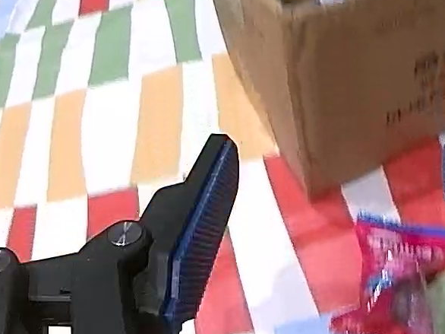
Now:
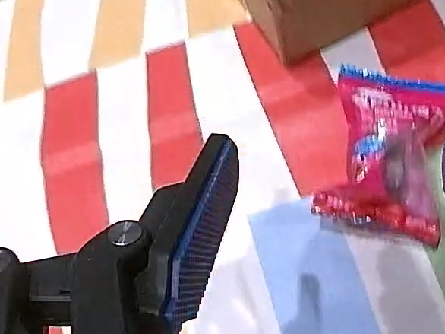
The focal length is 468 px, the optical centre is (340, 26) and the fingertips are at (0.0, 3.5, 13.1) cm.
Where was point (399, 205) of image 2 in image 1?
[402, 328]
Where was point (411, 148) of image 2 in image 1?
[414, 283]
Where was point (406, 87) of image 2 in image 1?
[413, 231]
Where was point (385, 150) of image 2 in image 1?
[393, 283]
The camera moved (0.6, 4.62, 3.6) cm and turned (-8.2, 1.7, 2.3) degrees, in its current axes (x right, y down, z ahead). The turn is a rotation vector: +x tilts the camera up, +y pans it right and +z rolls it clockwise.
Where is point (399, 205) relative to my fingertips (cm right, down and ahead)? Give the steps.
In image 1: (402, 328)
Lens distortion: too large to triangulate
Depth by eye: about 18.8 cm
Right of the camera: about 2.5 cm
Down from the camera: about 7.6 cm
From the fingertips = (right, down, depth) - fingertips = (2.5, 7.6, 18.8) - (0.0, 3.5, 13.1) = (2.5, 4.1, 5.7) cm
Would closing now pinch that exact spot? no
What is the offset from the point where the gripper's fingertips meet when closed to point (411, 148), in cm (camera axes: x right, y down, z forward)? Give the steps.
In image 1: (414, 283)
Lens distortion: too large to triangulate
Depth by eye: about 19.4 cm
Right of the camera: about 3.0 cm
Down from the camera: about 5.2 cm
From the fingertips = (right, down, depth) - fingertips = (3.0, 5.2, 19.4) - (0.0, 3.5, 13.1) = (3.0, 1.7, 6.3) cm
Would closing now pinch that exact spot? no
